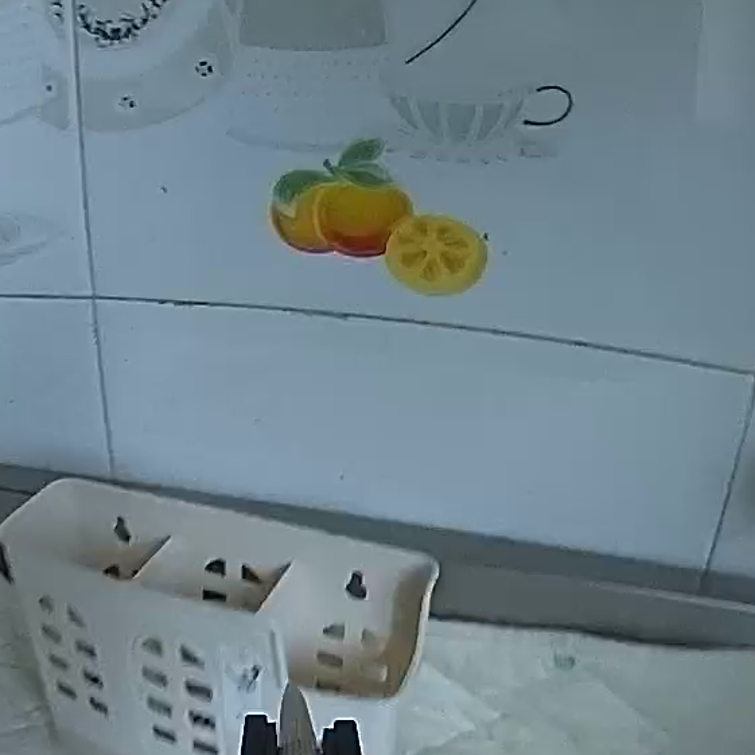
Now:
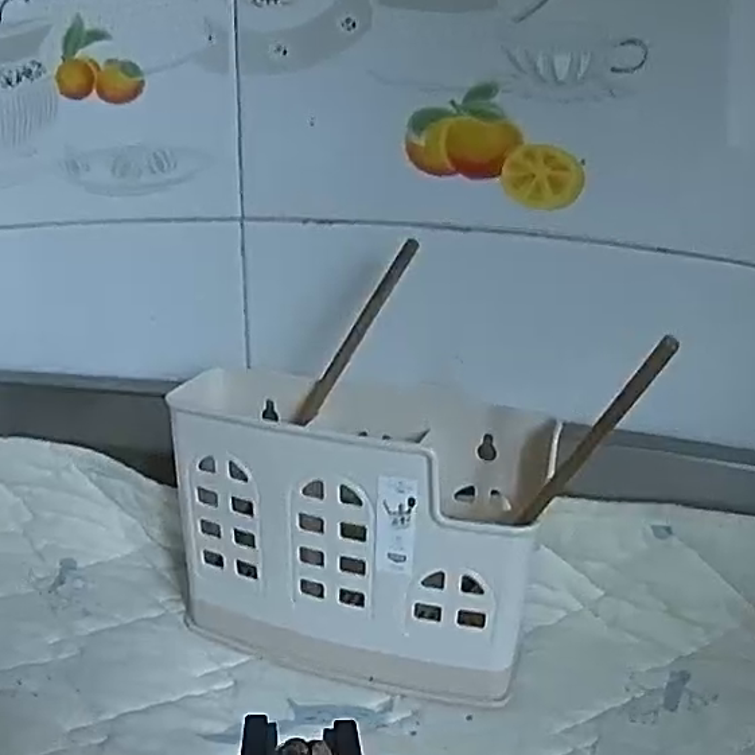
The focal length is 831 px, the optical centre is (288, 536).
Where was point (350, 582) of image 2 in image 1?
[201, 734]
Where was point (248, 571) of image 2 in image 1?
[100, 707]
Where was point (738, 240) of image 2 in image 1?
[674, 333]
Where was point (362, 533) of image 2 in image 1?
[207, 693]
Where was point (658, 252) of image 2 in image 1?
[575, 346]
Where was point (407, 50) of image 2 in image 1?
[273, 100]
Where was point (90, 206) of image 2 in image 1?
out of view
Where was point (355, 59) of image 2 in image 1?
[213, 112]
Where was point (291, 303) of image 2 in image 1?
[152, 392]
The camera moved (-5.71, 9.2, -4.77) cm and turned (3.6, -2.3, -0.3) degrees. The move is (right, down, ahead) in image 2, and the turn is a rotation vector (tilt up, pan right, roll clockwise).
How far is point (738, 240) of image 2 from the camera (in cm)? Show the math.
In image 1: (674, 333)
Lens distortion: too large to triangulate
Estimated depth ≈ 38.2 cm
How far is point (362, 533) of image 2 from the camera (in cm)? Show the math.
In image 1: (207, 693)
Lens distortion: small
With the camera's turn undone = (207, 693) rotated by (-3.6, 2.3, 0.3) degrees = (239, 747)
Shift in y = 747 − 533 = 214 px
Pixels from centre = 747 − 536 = 211 px
Depth = (focal length × move down − pixels from centre × move ahead) ÷ shift = (831 × 9.2 − 211 × (-4.77)) ÷ 214 = (7645.2 − (-1006.47)) ÷ 214 = 8651.67 ÷ 214 = 40.4 cm
